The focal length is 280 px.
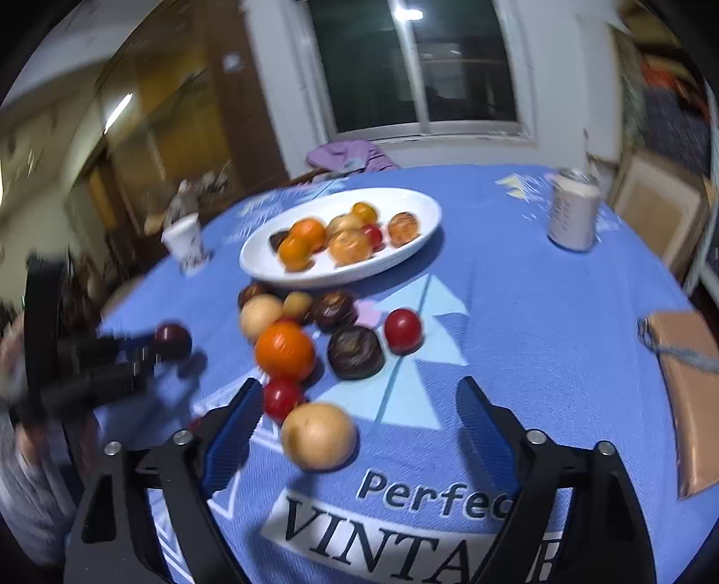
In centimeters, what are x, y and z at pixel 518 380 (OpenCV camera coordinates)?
(10.6, 5.0, 16.1)

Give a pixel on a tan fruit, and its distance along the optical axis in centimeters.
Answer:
(319,436), 13.4 centimeters

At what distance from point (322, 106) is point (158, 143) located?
108.0 centimetres

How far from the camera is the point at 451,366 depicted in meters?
0.184

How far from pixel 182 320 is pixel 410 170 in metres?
0.540

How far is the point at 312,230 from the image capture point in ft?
1.047

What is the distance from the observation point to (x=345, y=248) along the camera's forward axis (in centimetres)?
26.7

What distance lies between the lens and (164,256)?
1.363m

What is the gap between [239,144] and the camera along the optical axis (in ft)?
3.508

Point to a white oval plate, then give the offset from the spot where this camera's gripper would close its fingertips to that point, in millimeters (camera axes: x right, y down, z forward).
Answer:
(410, 202), offset (69, -185, 241)

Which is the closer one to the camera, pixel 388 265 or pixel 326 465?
pixel 326 465

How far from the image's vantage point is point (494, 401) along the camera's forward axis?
15.4 cm

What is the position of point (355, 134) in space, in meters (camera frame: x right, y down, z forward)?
(-0.033, -0.979, 1.358)

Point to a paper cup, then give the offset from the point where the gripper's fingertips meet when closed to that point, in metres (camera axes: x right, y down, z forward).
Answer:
[187,243], offset (-0.286, -0.140, 0.250)

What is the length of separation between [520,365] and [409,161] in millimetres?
1370

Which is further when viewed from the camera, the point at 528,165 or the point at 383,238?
the point at 528,165

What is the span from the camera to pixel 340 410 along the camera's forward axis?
151 mm

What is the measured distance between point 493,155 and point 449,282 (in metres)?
1.253

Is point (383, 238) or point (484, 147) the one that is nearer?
point (383, 238)

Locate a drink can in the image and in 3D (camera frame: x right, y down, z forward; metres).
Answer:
[573,211], at (0.234, -0.105, 0.226)

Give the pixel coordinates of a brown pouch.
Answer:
[688,395]

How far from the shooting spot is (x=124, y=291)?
4.535 ft
